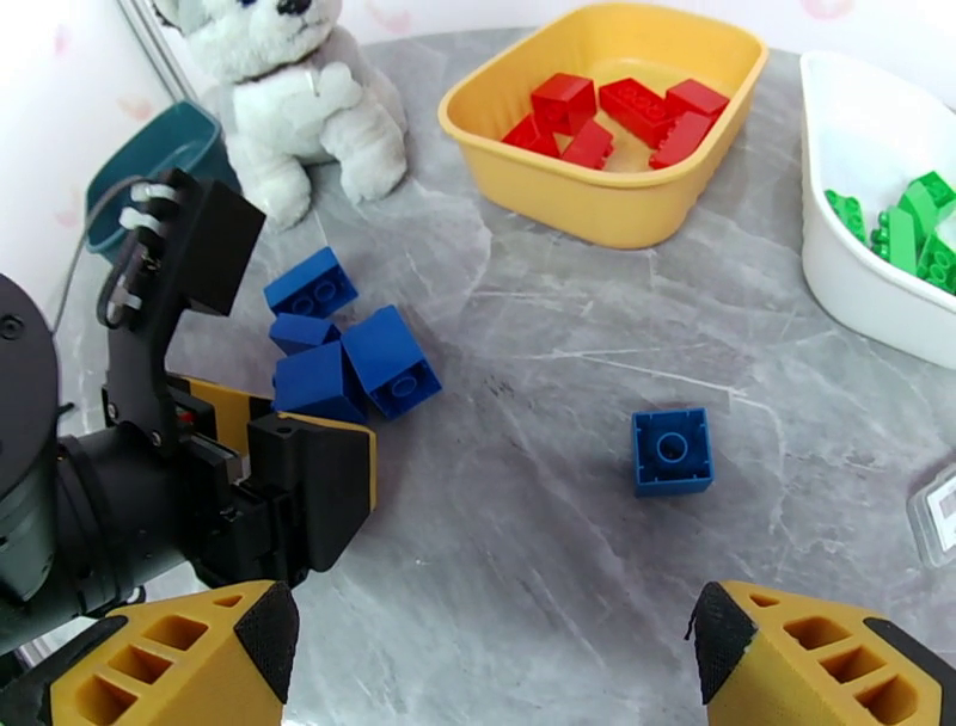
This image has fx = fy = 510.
- I'm aiming for the small blue lego at (672, 440): left or right from here? Format: JSON
- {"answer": "right"}
- Estimate how far the plush dog sits to the left or right of the gripper tips. Answer in mm. Roughly is fine. Format: JSON Use signs: + is right.
- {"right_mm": -118}
- In image terms, is the yellow container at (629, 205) left of the end effector? Format: JSON
- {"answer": false}
- For the plush dog, give the up-or-down offset from the gripper's boresight in the wrist image. Answer in mm. Roughly is fine. Format: JSON Use signs: + is down.
- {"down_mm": -109}
- How far does the hand have to reach forward to get level with the yellow container, in mm? Roughly is fine. Format: JSON
- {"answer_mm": 181}
